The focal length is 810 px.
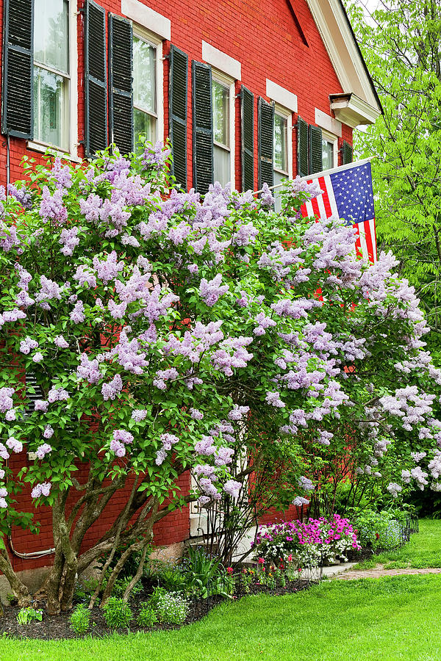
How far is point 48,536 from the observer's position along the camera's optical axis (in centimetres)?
895

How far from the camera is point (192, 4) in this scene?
40.1 ft

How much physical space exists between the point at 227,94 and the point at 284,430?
729 centimetres

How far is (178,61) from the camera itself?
1178 centimetres

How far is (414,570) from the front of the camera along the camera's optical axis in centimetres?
1190

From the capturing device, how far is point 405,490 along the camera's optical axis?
41.6 feet

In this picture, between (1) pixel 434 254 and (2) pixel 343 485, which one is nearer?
(2) pixel 343 485

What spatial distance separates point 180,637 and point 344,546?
564 centimetres

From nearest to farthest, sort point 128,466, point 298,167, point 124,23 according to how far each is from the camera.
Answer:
point 128,466
point 124,23
point 298,167

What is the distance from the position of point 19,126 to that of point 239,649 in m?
5.85

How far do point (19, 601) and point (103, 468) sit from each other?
1708 mm

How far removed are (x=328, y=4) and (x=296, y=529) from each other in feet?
35.0

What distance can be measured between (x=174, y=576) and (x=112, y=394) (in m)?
3.65

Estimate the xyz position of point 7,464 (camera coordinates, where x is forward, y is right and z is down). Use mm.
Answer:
(8250, -2169, 1367)

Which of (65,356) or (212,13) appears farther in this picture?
(212,13)

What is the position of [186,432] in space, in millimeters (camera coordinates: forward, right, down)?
(6945, -293, 873)

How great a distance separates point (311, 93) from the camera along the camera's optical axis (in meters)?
16.0

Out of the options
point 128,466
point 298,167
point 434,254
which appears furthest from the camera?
point 434,254

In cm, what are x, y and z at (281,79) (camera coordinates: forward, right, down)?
(1485, 113, -460)

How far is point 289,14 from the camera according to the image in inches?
607

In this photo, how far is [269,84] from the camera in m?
14.3

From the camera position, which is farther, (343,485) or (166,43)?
(343,485)

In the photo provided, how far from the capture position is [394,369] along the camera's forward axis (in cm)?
984
